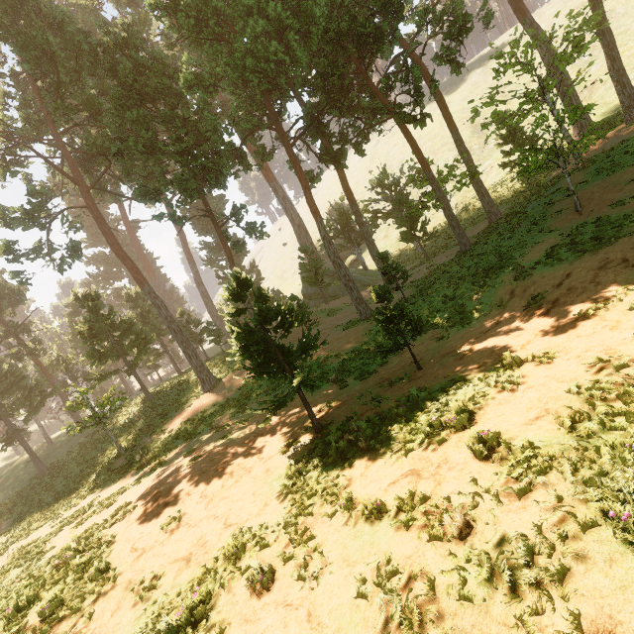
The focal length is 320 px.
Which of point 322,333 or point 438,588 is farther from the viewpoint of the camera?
point 322,333

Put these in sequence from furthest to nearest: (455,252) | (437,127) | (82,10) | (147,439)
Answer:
(437,127)
(82,10)
(455,252)
(147,439)

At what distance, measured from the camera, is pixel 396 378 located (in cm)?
1231

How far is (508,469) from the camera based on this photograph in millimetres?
5629

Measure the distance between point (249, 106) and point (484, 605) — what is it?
23.7 metres

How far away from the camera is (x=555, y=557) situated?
13.2ft

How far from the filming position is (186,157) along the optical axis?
2002 cm

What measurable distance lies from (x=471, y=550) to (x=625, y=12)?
66407mm

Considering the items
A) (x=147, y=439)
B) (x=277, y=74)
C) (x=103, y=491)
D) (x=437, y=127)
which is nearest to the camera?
(x=103, y=491)

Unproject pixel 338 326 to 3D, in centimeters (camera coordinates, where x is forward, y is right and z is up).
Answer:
(2445, 164, -73)

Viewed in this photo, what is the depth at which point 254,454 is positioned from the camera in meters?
11.9

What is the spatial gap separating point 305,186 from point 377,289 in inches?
504

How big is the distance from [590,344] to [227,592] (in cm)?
979

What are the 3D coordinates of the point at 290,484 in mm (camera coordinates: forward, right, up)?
(8641, -716, -4577)

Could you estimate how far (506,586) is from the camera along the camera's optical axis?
4125 mm

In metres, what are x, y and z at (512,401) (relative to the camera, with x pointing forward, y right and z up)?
(7.28, 4.49, -1.94)

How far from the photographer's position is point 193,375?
28.5 m

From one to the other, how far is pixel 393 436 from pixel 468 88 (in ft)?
238

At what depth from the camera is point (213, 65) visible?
1869 cm

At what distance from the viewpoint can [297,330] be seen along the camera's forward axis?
88.8ft

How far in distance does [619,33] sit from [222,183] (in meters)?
52.4

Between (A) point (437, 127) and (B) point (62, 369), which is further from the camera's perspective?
(A) point (437, 127)

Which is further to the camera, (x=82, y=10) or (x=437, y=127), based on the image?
(x=437, y=127)
